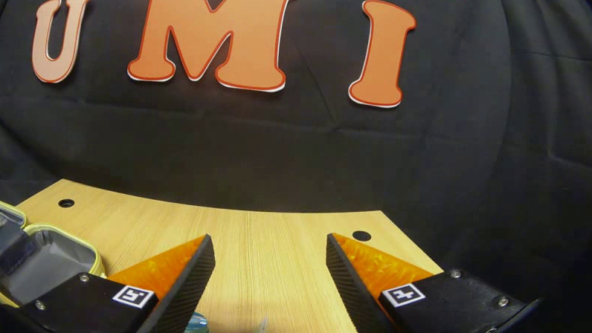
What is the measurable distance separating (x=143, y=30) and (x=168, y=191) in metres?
0.477

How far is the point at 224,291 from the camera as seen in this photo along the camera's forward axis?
38.3 centimetres

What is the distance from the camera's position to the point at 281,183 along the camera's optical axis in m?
0.621

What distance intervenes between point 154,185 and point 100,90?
1.069ft

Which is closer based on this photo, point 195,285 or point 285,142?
point 195,285

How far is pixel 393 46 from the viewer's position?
0.474 m

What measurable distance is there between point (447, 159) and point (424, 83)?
11.82 inches

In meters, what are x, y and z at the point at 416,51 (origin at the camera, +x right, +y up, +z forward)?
(0.320, 0.312, 0.490)

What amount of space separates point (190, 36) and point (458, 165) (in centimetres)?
90.0

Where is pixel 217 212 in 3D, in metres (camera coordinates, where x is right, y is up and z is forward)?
(-0.211, -0.148, 0.630)

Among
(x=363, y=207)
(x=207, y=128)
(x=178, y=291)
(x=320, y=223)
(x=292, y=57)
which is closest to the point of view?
(x=178, y=291)

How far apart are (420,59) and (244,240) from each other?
0.671 metres

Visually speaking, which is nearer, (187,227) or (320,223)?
(187,227)

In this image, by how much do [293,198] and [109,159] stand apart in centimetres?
52.7

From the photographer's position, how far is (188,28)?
1.275 ft

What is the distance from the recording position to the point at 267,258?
0.495 metres

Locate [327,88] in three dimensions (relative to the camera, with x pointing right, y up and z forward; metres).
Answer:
(0.074, 0.193, 0.507)

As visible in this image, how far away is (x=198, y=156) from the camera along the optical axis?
21.62 inches

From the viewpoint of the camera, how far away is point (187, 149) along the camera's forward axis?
534 mm

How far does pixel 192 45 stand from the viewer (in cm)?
41.0

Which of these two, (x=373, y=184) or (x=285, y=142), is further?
(x=373, y=184)

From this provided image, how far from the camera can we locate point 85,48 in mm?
350

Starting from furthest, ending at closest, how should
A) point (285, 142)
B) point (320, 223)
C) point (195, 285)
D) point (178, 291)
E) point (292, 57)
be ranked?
1. point (320, 223)
2. point (285, 142)
3. point (292, 57)
4. point (195, 285)
5. point (178, 291)
